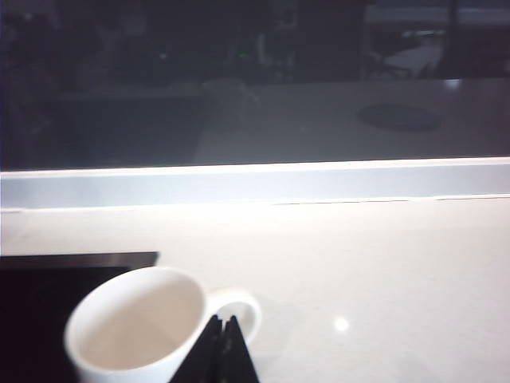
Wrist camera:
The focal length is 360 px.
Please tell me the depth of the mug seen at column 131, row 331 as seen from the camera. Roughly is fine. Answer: About 26 centimeters.
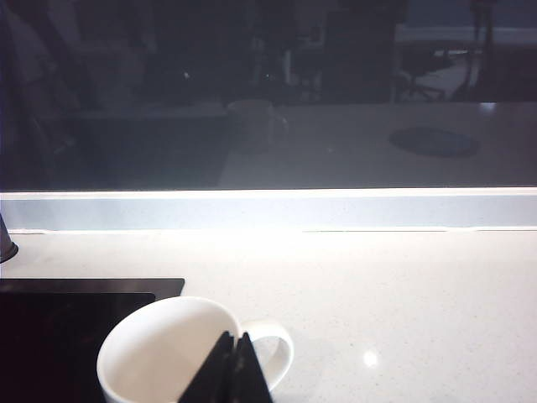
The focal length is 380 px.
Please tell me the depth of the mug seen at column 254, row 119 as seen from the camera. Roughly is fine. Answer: About 48 centimeters.
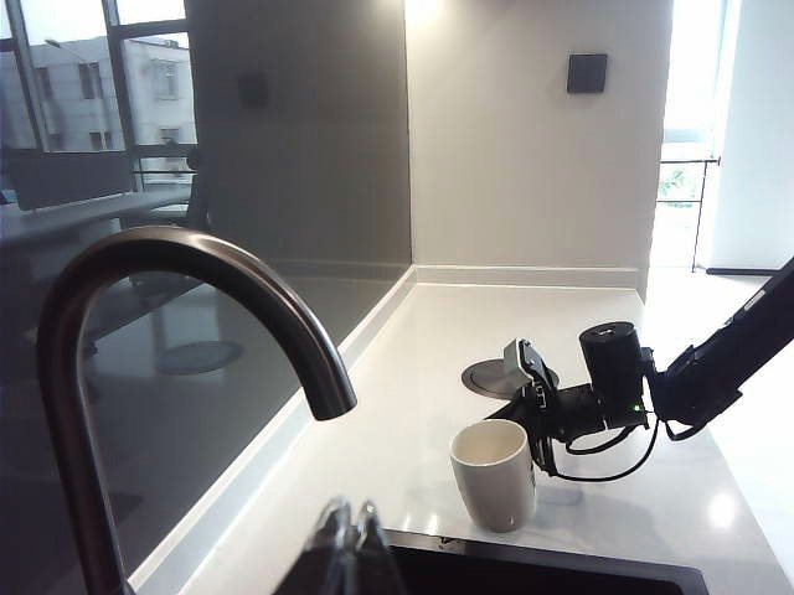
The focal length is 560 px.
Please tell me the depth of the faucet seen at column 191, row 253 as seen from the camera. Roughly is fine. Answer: About 29 centimeters.
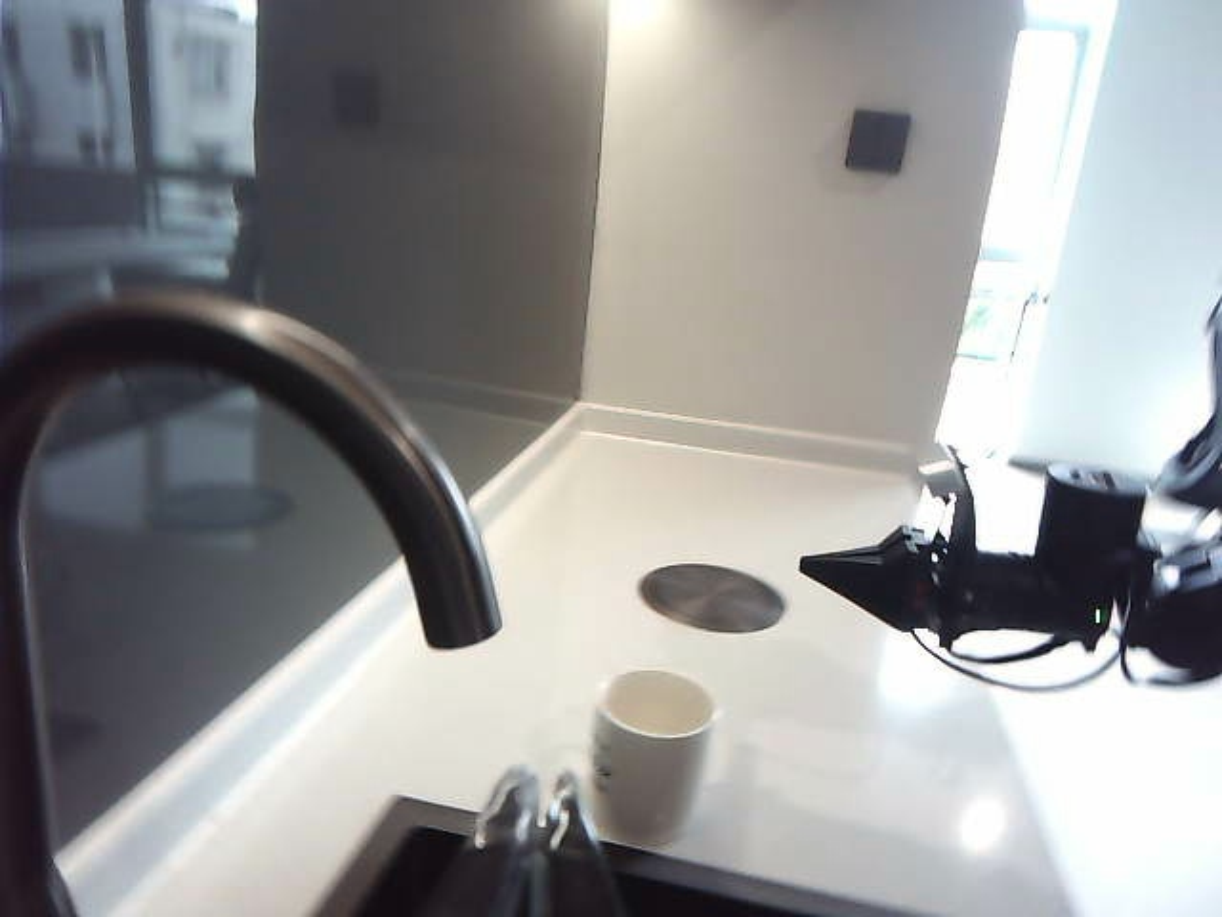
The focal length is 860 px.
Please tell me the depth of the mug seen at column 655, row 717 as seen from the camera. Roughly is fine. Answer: About 65 centimeters.
